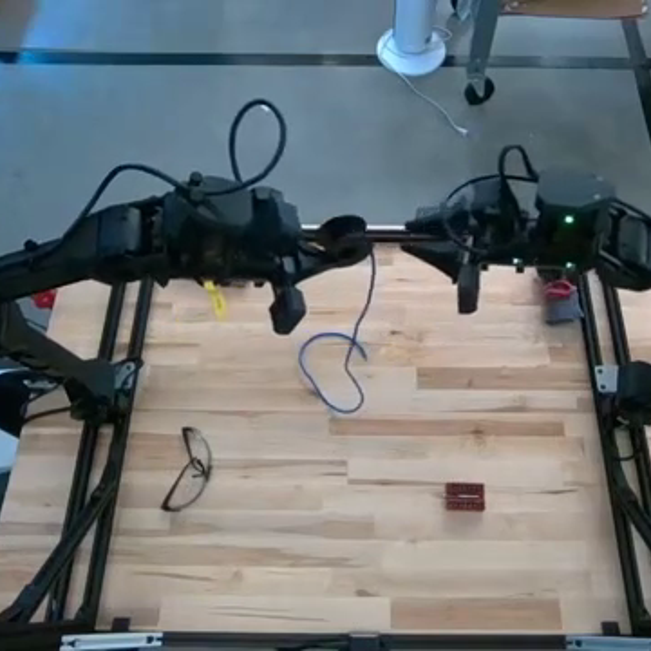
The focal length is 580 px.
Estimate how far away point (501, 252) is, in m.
0.654
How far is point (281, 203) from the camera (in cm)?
62.3
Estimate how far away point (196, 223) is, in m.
0.554
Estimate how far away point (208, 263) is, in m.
0.622
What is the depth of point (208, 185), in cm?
56.4
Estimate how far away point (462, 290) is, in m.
0.619
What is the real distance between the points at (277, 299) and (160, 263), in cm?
13.3
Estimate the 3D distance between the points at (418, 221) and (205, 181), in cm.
26.4
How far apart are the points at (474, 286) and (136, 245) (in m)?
0.352
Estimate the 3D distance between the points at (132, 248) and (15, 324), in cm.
27.2
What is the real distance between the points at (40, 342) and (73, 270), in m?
0.244
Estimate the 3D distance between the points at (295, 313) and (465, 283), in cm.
18.7
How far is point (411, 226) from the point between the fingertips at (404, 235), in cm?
1.6
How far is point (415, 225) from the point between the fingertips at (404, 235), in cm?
1.9
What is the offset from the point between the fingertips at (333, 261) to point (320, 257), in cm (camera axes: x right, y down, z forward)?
-1.5, -0.3, -1.5
